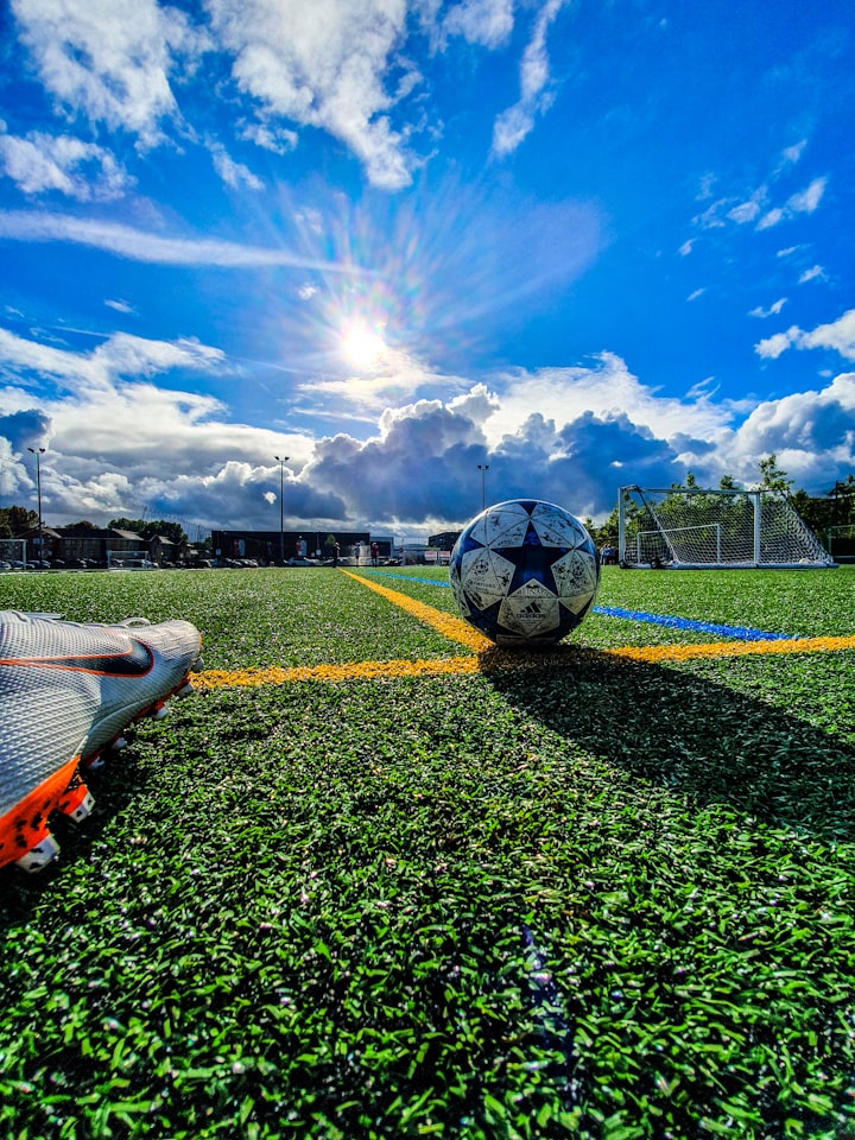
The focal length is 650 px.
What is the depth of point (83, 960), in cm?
42.5
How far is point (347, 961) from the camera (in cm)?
42.2
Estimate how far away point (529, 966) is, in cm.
42.1
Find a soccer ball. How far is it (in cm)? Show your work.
Pixel: (524, 572)
Edge pixels: (454, 594), (596, 552)
Span in the image = sqrt((596 - 454)^2 + (594 - 552)^2) = 148 px
True span: about 22.0 cm
Depth = focal length * true span / span in the image = 650 * 22.0 / 148 = 96.6 cm
